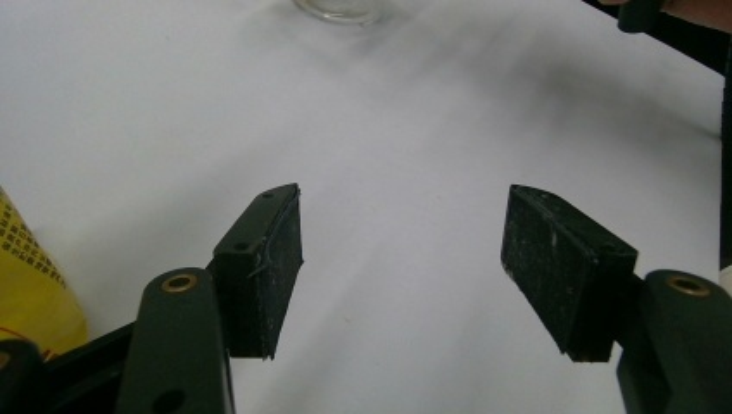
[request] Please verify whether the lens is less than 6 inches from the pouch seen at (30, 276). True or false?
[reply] True
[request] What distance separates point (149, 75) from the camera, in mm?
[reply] That's 225 millimetres.
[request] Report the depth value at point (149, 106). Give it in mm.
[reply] About 213 millimetres from the camera.
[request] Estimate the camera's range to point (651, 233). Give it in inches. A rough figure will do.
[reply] Its depth is about 10 inches.
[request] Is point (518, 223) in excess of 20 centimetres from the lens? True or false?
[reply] False
